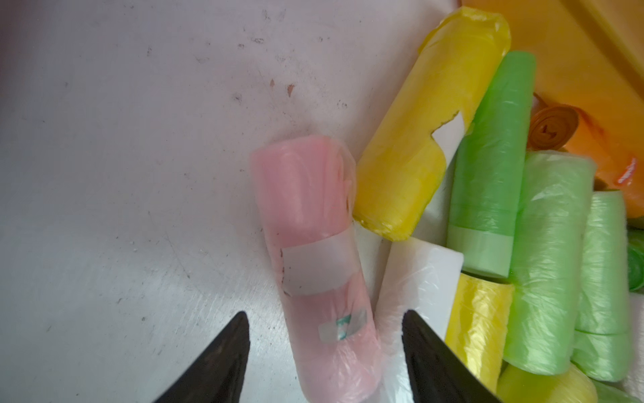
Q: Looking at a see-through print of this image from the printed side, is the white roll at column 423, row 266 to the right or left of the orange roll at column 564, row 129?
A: left
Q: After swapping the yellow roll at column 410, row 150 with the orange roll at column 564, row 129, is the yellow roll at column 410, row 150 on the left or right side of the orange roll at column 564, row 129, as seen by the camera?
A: right
